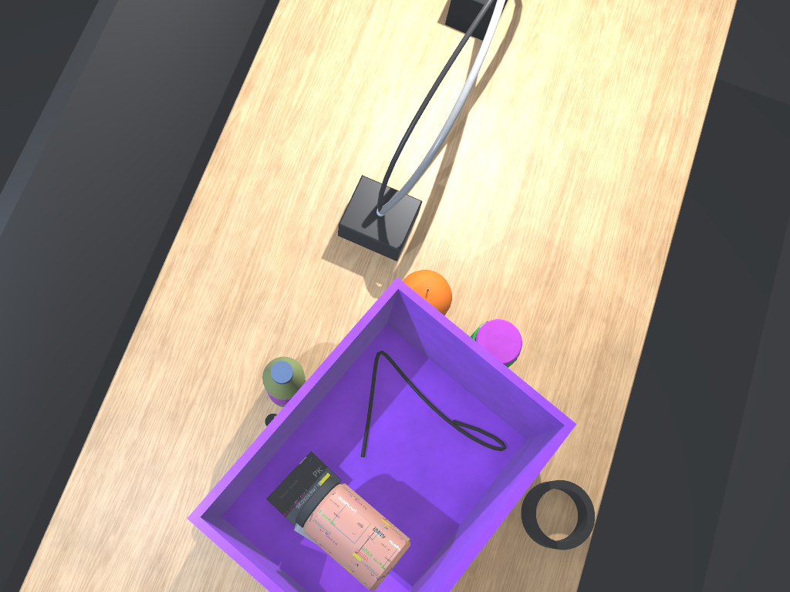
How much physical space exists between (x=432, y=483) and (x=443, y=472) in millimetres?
23

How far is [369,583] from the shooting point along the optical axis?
1.091 metres

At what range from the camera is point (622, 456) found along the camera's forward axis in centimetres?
211.8

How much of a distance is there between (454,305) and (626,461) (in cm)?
99.3

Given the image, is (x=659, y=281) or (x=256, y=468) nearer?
(x=256, y=468)

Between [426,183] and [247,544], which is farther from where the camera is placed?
[426,183]

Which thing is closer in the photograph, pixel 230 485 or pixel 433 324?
pixel 230 485

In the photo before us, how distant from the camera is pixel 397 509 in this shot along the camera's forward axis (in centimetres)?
125.8

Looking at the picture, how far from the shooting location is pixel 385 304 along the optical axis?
1118mm

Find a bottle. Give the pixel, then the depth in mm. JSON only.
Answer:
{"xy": [282, 379], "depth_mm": 1140}

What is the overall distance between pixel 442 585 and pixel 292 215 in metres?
0.625

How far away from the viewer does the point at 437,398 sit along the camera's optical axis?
1.303 metres

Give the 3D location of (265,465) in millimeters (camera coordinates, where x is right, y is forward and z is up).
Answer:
(-192, 1252, -250)

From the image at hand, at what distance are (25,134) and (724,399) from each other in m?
1.929

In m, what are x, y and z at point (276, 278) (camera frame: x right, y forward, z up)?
(-0.186, 1.333, 0.027)

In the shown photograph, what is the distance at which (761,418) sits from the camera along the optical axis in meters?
2.170

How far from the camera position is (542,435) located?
1185mm

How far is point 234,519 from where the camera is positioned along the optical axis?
1236mm
